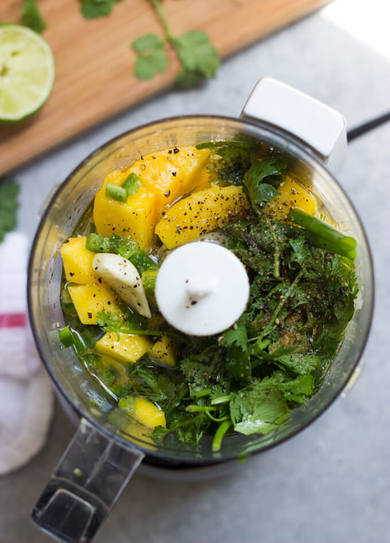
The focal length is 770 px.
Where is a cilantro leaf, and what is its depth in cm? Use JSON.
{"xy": [258, 408], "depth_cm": 31.6}
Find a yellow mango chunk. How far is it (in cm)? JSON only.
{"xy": [201, 215], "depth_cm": 33.1}
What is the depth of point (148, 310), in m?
0.328
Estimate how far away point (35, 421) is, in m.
0.443
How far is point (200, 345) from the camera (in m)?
0.325
